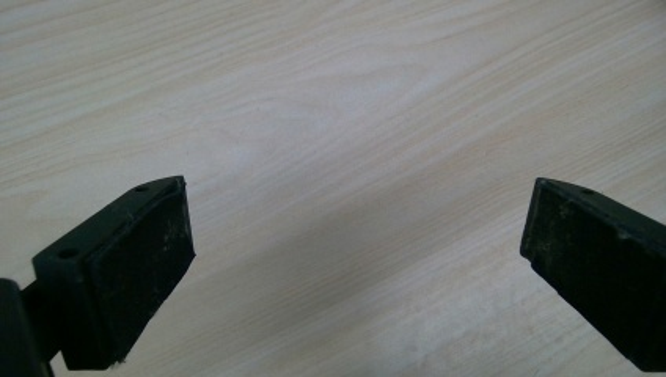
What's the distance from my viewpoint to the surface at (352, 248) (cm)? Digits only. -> 17.1
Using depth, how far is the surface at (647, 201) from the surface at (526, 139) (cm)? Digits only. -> 7.3
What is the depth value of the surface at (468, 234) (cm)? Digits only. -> 17.5
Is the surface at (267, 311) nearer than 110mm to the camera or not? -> No.
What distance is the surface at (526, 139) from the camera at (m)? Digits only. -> 0.189
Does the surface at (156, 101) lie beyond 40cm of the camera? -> No.
